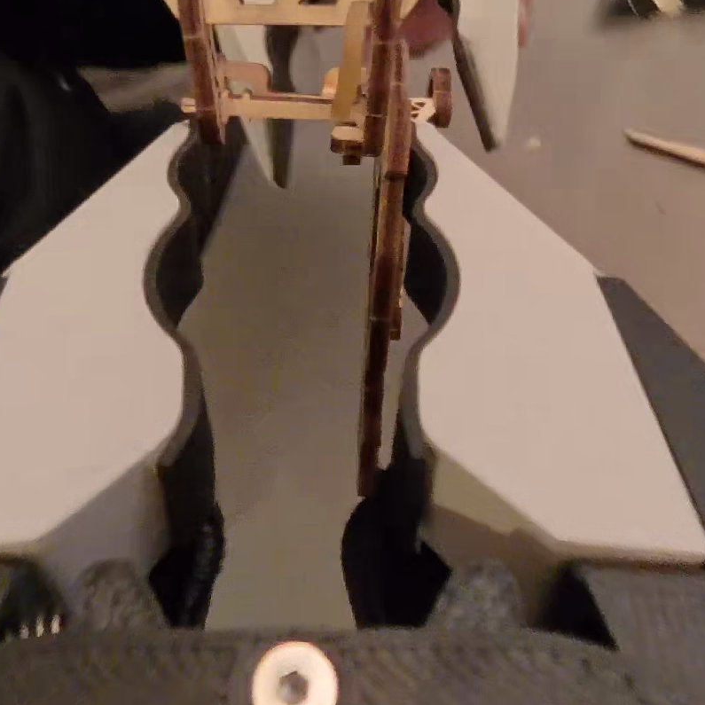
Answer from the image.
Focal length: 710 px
### Does pixel [262, 184] lie beyond 0.22 metres of the camera?
yes

### Compare the depth of pixel [664, 101] and pixel [237, 10]; which is closer to the camera? Answer in a sentence.
Pixel [237, 10] is the nearer one.

### I'd like the distance from the camera to pixel [13, 424]. Answer in a sentence.
It's 0.07 metres away.

